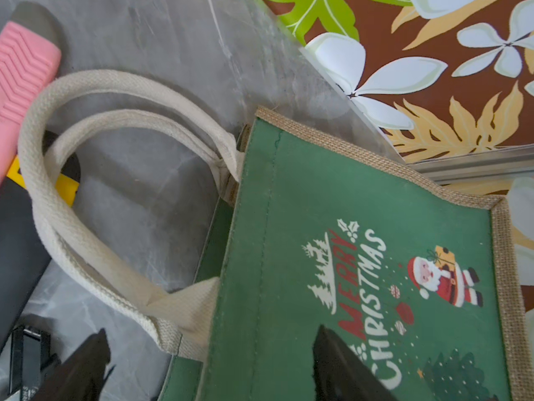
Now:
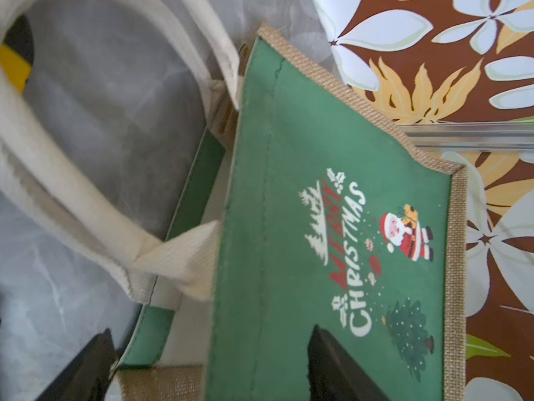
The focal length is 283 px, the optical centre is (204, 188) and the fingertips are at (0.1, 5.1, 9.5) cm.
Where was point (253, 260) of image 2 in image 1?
[249, 310]
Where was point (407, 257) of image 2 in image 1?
[448, 303]
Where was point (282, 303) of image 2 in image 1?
[278, 349]
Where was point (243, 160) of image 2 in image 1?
[242, 223]
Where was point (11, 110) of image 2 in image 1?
[60, 211]
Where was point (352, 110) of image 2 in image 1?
[358, 162]
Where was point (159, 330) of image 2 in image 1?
[189, 380]
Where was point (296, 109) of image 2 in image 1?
[296, 171]
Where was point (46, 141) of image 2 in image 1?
[80, 226]
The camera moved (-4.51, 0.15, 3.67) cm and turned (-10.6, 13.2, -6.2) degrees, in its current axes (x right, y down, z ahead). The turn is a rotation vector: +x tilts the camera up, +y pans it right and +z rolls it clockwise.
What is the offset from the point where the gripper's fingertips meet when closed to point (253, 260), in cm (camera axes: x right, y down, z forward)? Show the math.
Match in image 1: (249, 310)
Lens distortion: small
With the camera's turn undone = (249, 310) rotated by (10.6, -13.2, 6.2) degrees = (173, 252)
Parallax in x = 173 - 253 = -80 px
Pixels from centre = 173 - 204 = -31 px
Depth = (focal length * move right - pixels from centre * move ahead) / parallax = (283 * (-4.51) - (-31) * 3.67) / (-80) = (-1276.33 - (-113.77)) / (-80) = -1162.56 / (-80) = 14.5 cm
Right of the camera: about 2.5 cm
Down from the camera: about 3.5 cm
Offset = (right, down, depth) - fingertips = (2.5, 3.5, 14.5) - (0.1, 5.1, 9.5) = (2.4, -1.6, 5.0) cm
Would the fingertips close on that exact spot? no
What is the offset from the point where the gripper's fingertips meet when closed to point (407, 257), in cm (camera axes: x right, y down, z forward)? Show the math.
Match in image 1: (448, 303)
Lens distortion: small
With the camera's turn undone = (448, 303) rotated by (10.6, -13.2, 6.2) degrees = (334, 252)
Parallax in x = 334 - 407 = -73 px
Pixels from centre = 334 - 204 = 130 px
Depth = (focal length * move right - pixels from centre * move ahead) / parallax = (283 * (-4.51) - 130 * 3.67) / (-73) = (-1276.33 - 477.1) / (-73) = -1753.43 / (-73) = 24.0 cm
Right of the camera: about 17.2 cm
Down from the camera: about 5.5 cm
Offset = (right, down, depth) - fingertips = (17.2, 5.5, 24.0) - (0.1, 5.1, 9.5) = (17.1, 0.4, 14.5) cm
Would the fingertips close on that exact spot? no
